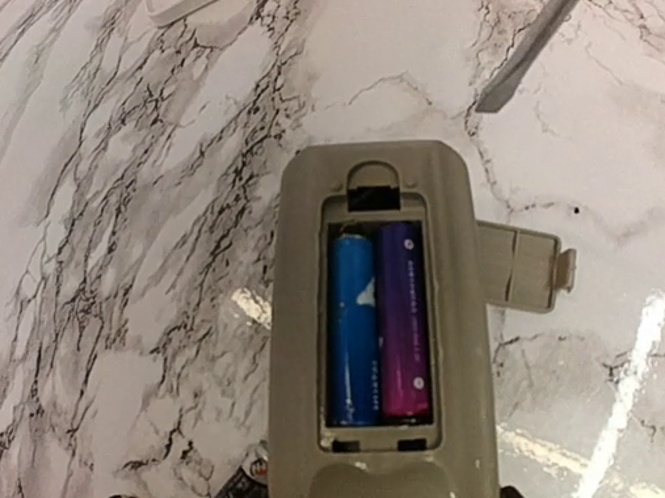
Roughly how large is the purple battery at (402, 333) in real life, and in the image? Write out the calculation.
Real size ≈ 4.3 cm
Opposite edges: (397, 223), (407, 420)
Size in pixels = √((407 − 397)² + (420 − 223)²) = 197 px
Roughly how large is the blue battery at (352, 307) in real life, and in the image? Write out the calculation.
Real size ≈ 4.1 cm
Opposite edges: (351, 235), (355, 425)
Size in pixels = √((355 − 351)² + (425 − 235)²) = 190 px
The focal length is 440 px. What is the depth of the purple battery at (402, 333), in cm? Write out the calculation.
Distance from the camera = focal length × real size ÷ size in pixels = 440 × 4.3 ÷ 197 = 9.6 cm
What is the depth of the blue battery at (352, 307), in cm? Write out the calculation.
Distance from the camera = focal length × real size ÷ size in pixels = 440 × 4.1 ÷ 190 = 9.5 cm
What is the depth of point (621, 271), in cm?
12.2
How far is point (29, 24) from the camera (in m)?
0.20
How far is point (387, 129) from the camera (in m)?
0.14
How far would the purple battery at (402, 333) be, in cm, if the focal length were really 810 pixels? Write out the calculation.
Distance from the camera = focal length × real size ÷ size in pixels = 810 × 4.3 ÷ 197 = 17.7 cm
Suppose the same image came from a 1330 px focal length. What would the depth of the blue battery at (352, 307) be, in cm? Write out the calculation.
Distance from the camera = focal length × real size ÷ size in pixels = 1330 × 4.1 ÷ 190 = 28.7 cm
